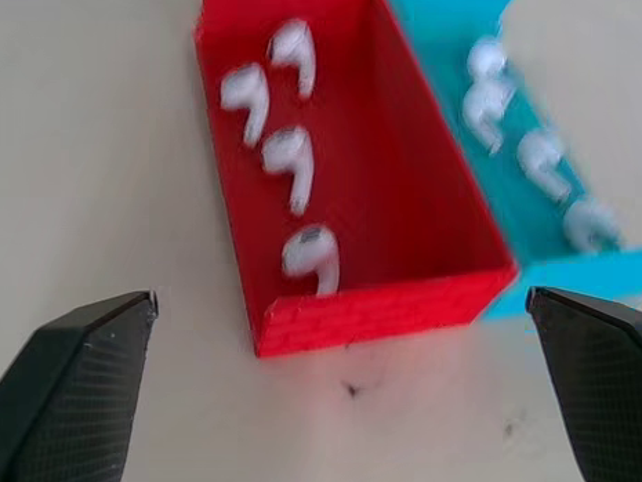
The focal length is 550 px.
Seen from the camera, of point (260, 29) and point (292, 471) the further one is point (260, 29).
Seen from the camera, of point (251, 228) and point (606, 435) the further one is point (251, 228).
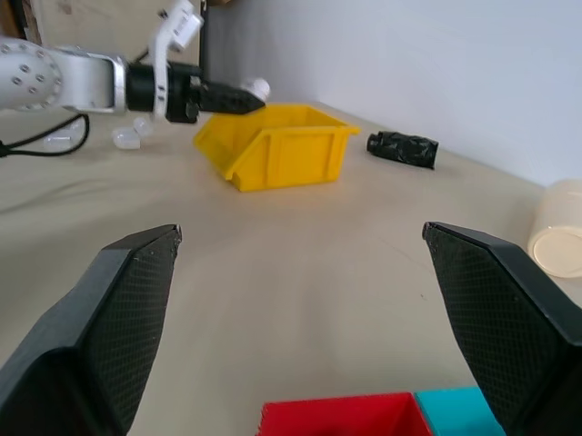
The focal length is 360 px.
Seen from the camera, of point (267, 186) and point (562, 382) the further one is point (267, 186).
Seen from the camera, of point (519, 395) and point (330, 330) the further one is point (330, 330).
